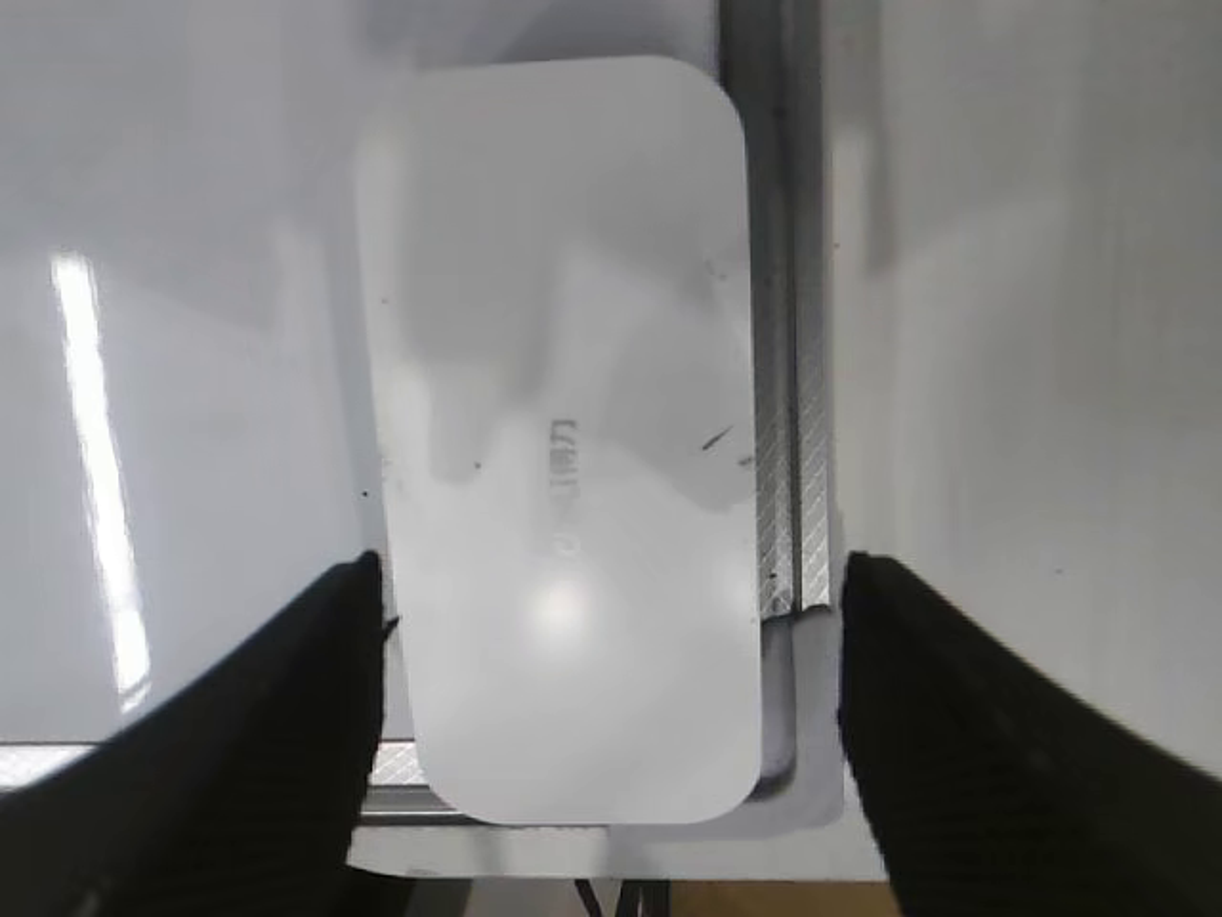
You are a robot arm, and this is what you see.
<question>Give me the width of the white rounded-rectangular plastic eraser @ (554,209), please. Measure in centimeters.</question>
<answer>6.3 centimeters</answer>
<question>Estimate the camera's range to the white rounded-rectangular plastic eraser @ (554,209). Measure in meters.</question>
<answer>0.157 meters</answer>
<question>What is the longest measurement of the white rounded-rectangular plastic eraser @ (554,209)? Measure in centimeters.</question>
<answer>13.6 centimeters</answer>
